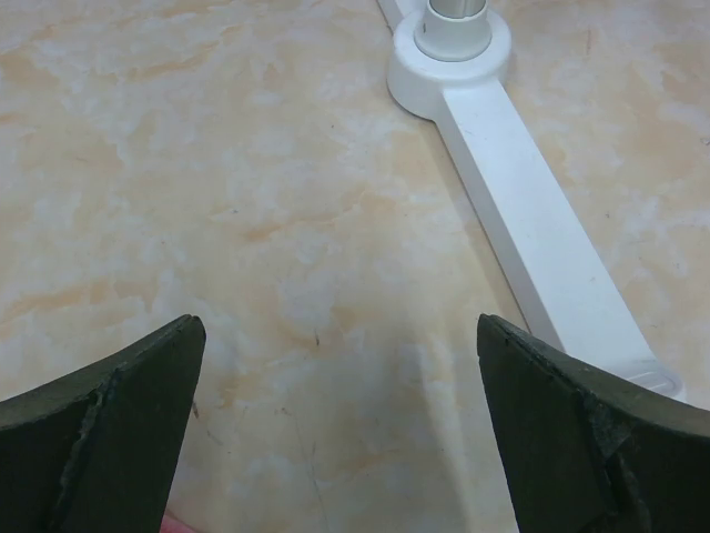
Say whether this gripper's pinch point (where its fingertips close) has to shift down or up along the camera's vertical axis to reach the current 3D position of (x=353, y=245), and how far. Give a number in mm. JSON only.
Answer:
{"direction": "up", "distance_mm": 29}

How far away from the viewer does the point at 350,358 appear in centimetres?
19.4

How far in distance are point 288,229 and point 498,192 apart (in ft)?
0.307

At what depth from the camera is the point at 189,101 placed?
26.3 cm

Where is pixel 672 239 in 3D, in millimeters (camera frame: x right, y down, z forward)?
(134, -11, 206)

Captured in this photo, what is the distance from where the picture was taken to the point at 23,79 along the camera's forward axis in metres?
0.283

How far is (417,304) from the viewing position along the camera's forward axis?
0.661 feet

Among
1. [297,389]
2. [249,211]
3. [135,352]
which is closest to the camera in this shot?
[135,352]

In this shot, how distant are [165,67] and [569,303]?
252mm

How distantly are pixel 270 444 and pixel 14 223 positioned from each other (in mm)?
176

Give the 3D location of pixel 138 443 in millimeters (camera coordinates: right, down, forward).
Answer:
(-46, 38, 100)

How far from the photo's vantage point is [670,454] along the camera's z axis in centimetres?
6.4

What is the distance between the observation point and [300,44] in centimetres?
27.6

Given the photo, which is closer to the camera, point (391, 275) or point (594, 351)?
point (594, 351)

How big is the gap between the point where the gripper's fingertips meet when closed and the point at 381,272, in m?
0.065

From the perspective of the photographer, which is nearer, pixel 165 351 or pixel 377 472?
pixel 165 351

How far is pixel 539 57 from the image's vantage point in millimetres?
258

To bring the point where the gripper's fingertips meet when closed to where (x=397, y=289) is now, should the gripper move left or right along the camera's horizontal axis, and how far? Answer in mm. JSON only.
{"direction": "right", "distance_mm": 24}

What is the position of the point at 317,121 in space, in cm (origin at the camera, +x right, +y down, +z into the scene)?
(-2.0, -7.6, 24.9)

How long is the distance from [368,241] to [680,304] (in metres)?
0.128

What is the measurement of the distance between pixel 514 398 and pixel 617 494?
1.71 inches

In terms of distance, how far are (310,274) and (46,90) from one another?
208mm

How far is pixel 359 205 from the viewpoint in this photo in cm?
22.5

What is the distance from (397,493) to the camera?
17.1 centimetres

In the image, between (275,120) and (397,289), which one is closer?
(397,289)

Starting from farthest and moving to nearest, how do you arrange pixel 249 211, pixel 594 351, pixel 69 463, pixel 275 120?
pixel 275 120
pixel 249 211
pixel 594 351
pixel 69 463

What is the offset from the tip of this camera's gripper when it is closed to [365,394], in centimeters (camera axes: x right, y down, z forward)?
(1.0, 3.1, 3.8)
